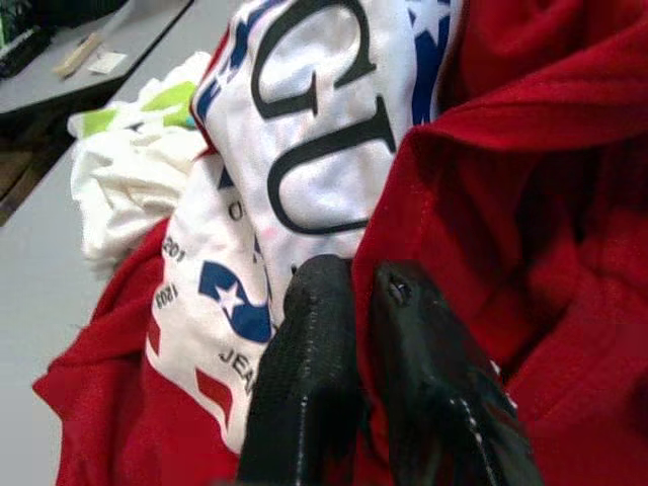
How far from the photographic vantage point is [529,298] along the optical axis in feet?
0.364

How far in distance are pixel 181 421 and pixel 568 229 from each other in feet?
0.512

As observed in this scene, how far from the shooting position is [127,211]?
25.7 cm

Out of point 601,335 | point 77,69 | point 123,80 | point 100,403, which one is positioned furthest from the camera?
point 77,69

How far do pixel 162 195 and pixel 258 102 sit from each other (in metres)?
0.157

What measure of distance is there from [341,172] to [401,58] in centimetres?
3.0

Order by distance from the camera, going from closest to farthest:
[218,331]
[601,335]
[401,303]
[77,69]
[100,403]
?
[401,303], [601,335], [218,331], [100,403], [77,69]

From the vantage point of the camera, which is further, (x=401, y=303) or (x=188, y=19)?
(x=188, y=19)

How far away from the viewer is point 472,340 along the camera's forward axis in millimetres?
66

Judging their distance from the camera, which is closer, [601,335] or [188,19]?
[601,335]

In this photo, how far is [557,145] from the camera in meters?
0.077

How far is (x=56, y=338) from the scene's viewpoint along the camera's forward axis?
317 mm

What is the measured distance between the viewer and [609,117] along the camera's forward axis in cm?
7.0

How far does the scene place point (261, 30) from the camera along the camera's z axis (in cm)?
11.3

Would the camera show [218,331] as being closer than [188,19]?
Yes

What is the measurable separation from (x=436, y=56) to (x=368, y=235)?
4.5 cm

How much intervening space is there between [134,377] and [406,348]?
190 mm

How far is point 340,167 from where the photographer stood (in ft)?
0.345

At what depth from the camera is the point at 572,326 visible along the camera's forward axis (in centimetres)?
10.1

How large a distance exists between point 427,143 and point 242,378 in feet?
0.329

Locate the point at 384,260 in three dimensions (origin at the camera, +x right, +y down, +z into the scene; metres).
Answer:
(0.013, 0.003, 0.093)

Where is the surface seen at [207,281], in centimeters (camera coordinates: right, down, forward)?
(-4.5, 1.4, 15.3)

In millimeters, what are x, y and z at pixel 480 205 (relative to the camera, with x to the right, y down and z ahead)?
(38, -10, 102)
